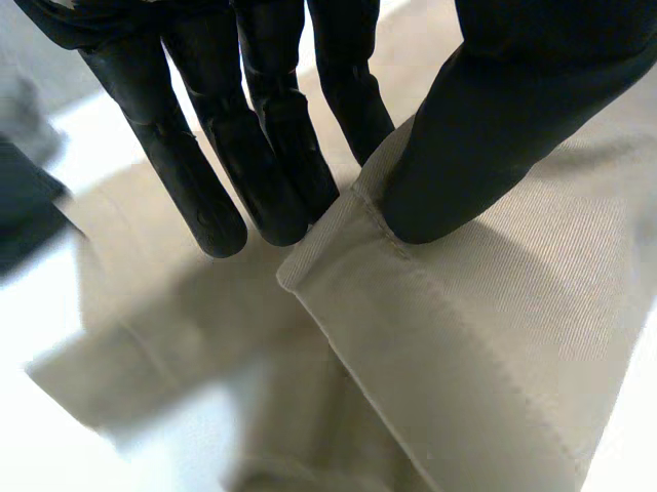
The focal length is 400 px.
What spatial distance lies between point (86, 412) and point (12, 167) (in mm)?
189

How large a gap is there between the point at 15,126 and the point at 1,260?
27.5 centimetres

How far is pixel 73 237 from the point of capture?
0.323 meters

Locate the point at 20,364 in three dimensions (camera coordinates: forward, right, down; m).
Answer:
(0.238, -0.185, 0.069)

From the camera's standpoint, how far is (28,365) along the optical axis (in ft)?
0.768

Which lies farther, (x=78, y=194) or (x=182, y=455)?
(x=78, y=194)

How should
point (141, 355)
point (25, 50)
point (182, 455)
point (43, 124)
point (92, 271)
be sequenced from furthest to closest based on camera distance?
point (25, 50) → point (43, 124) → point (92, 271) → point (141, 355) → point (182, 455)

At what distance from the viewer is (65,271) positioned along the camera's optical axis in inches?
11.57

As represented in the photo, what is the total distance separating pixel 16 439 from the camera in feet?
0.667

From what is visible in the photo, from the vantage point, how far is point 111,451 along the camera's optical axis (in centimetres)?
18.9

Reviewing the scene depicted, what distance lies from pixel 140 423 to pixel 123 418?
1.0 cm

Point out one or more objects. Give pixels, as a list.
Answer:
- hem [349,219]

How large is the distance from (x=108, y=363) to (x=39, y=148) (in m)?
0.352

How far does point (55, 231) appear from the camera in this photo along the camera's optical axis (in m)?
0.328

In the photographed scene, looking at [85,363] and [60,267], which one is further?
[60,267]

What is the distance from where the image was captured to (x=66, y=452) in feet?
0.633

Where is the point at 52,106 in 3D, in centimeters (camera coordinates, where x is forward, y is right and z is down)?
(62.3, -43.1, -22.4)

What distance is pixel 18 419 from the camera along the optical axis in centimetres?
21.1
